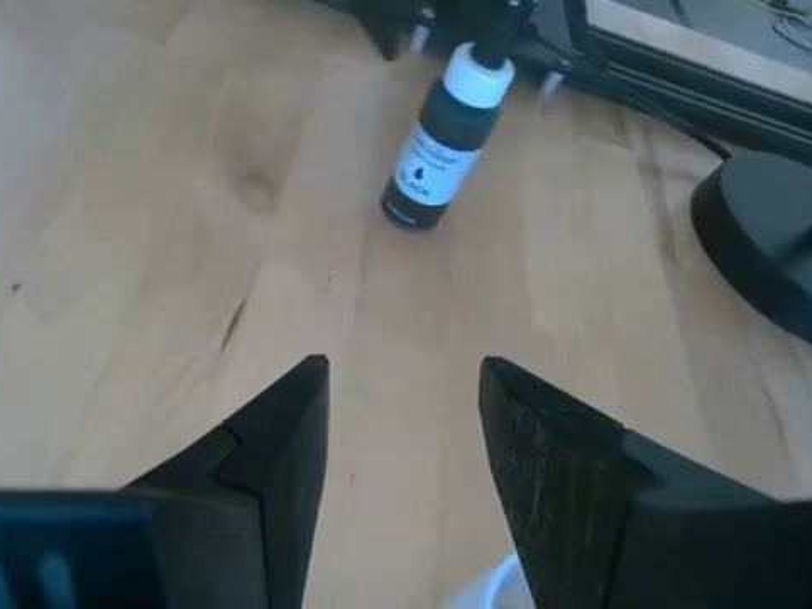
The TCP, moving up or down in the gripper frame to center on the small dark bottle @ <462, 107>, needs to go 5 centimeters up.
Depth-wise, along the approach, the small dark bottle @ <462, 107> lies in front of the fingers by 15 centimeters.
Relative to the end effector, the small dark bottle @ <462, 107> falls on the right.
